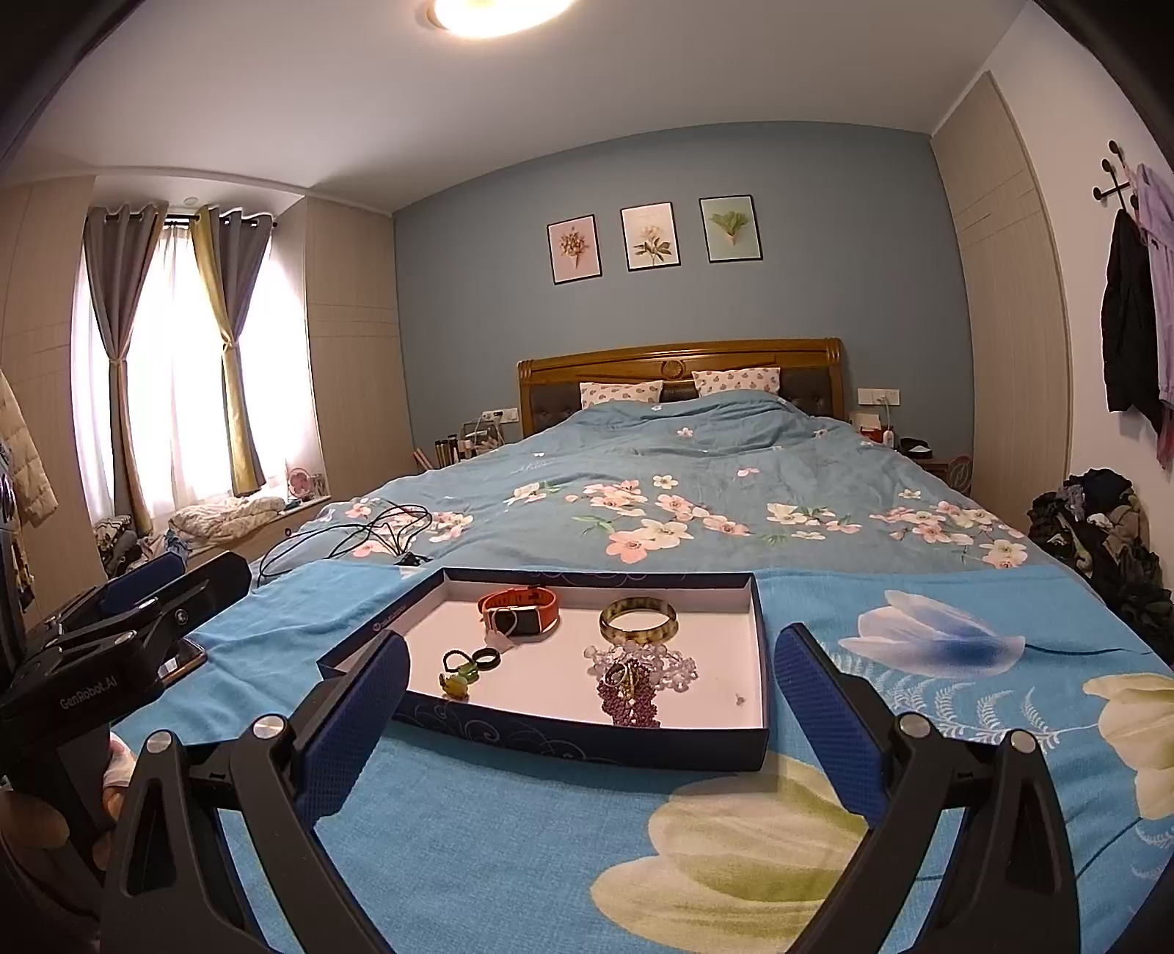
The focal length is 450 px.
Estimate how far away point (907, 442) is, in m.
1.97
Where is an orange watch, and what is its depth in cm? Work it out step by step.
Location: (523, 610)
Endpoints: (480, 614), (558, 609)
Size in the image = sqrt((558 - 480)**2 + (614 - 609)**2) = 78 px
Real size ~ 6.5 cm
Distance from the camera = focal length * real size / size in the image = 450 * 6.5 / 78 = 37.5 cm
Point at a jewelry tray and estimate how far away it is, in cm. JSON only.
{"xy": [540, 700], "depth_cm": 27.6}
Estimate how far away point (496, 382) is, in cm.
269.0
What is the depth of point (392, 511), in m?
1.17
